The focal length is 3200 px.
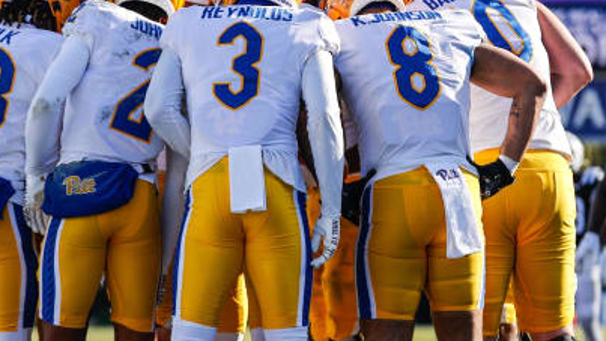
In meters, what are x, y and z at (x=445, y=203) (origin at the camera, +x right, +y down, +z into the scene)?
(0.53, 0.12, 11.79)

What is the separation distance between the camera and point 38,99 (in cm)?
1197

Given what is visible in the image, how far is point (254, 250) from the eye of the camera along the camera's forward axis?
11657mm

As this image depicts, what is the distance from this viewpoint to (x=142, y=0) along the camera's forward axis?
13.0 m

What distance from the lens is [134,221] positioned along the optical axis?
1224cm

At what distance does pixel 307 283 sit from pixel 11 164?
1.58m

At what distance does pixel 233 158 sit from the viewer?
38.0 feet

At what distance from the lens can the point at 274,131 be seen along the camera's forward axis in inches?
461

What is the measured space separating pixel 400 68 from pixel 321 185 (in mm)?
601

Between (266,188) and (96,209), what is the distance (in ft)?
2.55

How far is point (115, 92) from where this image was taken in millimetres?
12361

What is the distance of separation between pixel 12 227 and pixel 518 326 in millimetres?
2426

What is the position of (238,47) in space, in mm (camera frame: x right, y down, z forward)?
(-238, -454, 11770)

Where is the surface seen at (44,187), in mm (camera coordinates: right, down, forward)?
(-986, 63, 12198)

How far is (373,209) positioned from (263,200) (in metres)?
0.63

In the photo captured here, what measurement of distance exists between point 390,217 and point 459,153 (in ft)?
1.41

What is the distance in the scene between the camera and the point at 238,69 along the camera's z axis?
11.7 metres

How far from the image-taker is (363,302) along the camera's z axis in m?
11.9
